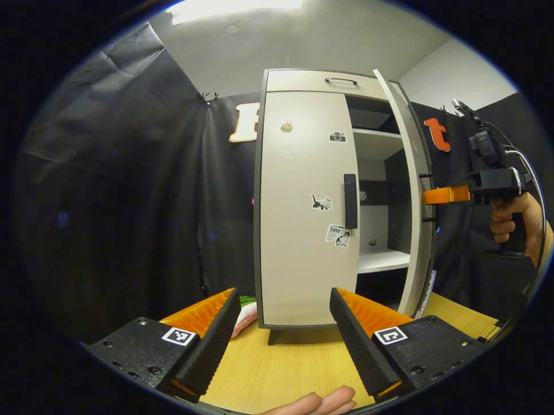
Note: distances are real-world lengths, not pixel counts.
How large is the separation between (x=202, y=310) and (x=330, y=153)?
454 millimetres

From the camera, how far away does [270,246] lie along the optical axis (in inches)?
17.20

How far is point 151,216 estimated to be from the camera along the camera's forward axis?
0.566m

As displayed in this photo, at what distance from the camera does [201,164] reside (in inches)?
35.57

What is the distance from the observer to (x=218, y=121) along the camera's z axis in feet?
2.999

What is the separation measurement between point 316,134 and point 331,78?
0.289m

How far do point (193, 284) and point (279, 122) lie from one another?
0.878 m

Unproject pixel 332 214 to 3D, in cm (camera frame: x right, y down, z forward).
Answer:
(13.2, 1.8, 42.7)

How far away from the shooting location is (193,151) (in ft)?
2.771

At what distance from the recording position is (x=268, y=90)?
1.551 ft

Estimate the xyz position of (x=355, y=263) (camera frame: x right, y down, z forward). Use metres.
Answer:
(0.199, 0.161, 0.419)

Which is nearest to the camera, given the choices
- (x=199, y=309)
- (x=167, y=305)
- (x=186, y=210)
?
(x=199, y=309)

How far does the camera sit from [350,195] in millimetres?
392

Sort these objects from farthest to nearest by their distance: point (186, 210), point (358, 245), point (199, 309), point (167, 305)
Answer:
point (186, 210) → point (167, 305) → point (358, 245) → point (199, 309)

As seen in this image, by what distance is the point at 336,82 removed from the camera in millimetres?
460

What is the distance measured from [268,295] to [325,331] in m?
0.358

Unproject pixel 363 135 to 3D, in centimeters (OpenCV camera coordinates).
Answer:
(26.3, -25.3, 48.5)

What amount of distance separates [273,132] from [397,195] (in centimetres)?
52.2

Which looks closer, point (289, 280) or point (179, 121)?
point (289, 280)

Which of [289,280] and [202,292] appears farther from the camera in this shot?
[202,292]

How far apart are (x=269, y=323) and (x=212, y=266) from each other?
0.545 meters

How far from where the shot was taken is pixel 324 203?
16.93 inches

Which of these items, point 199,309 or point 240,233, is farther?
point 240,233
